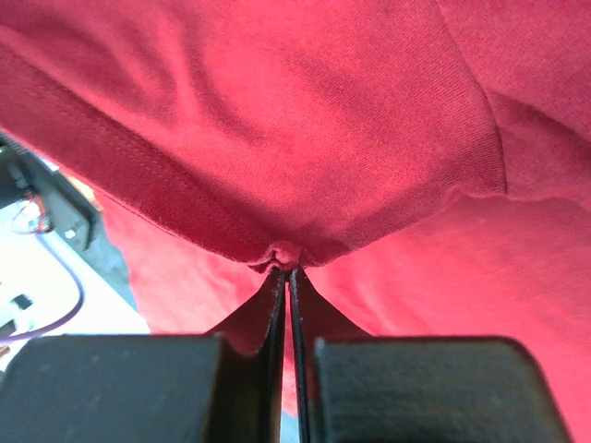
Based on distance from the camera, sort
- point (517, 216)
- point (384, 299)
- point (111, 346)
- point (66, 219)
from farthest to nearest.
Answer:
point (66, 219) → point (384, 299) → point (517, 216) → point (111, 346)

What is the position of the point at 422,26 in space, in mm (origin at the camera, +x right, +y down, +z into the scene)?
(38, -56, 102)

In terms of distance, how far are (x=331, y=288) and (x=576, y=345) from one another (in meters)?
0.11

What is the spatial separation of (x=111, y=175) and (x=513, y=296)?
0.17 meters

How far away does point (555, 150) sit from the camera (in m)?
0.10

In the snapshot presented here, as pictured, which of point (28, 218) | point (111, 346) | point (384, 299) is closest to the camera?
point (111, 346)

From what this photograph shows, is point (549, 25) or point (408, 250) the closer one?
point (549, 25)

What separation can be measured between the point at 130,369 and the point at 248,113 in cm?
12.1

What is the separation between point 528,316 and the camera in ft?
0.48

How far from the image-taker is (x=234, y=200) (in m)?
0.16

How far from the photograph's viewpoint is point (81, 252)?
1.266ft

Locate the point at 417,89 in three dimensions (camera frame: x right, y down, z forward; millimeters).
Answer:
(40, -41, 112)

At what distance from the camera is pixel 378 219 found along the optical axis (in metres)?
0.14

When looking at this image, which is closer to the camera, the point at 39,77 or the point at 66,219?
the point at 39,77

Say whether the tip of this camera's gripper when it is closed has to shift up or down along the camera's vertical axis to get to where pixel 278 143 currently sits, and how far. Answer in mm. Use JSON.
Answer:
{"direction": "up", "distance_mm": 50}

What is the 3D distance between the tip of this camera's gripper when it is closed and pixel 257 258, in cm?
1.7

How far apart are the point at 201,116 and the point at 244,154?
2.3 cm

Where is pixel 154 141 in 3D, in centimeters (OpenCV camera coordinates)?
(-6.0, -3.4, 15.5)

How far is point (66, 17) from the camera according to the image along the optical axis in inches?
5.67

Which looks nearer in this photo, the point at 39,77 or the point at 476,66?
the point at 476,66

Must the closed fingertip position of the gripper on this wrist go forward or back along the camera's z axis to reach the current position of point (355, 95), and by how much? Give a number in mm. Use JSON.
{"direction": "back", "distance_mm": 29}

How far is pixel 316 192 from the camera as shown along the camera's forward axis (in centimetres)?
14.4

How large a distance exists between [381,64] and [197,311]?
0.27 m

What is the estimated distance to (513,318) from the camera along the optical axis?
5.91 inches

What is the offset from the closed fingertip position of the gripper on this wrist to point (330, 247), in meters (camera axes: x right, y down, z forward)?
(0.018, -0.008, 0.006)

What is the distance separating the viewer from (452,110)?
0.360ft
